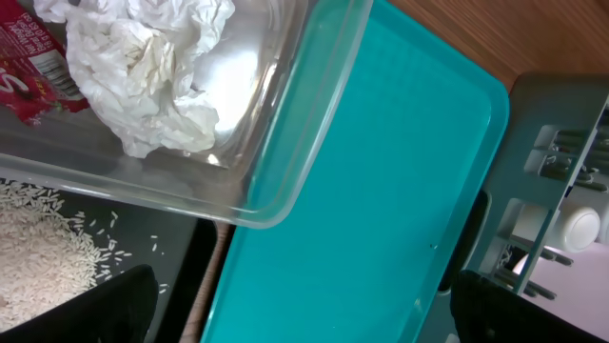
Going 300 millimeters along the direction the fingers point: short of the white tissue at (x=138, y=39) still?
No
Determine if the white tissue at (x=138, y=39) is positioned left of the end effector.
Yes
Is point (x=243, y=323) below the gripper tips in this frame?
Yes
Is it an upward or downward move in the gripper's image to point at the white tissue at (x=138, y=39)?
up
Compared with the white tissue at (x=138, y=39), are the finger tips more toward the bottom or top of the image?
Bottom
